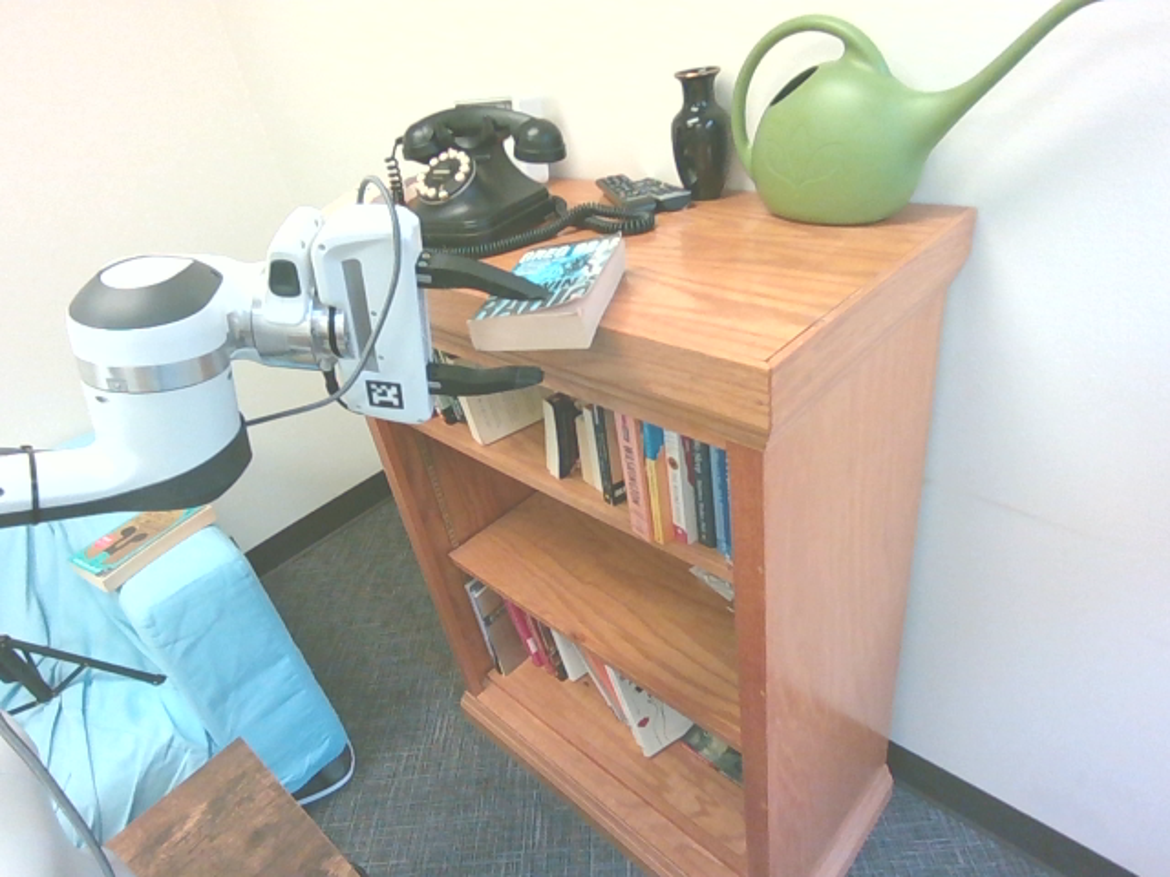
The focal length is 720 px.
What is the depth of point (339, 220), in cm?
52.9
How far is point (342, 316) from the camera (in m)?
0.575
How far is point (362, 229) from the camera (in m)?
0.520
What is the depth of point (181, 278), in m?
0.495
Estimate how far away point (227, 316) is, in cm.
54.1
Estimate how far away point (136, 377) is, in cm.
48.2
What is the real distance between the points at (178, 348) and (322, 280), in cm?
11.1
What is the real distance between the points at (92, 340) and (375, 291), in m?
0.189
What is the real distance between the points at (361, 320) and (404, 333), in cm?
3.6
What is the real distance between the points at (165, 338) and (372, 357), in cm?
16.3
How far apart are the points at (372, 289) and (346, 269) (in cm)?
2.3
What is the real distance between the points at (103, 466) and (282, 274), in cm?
18.6
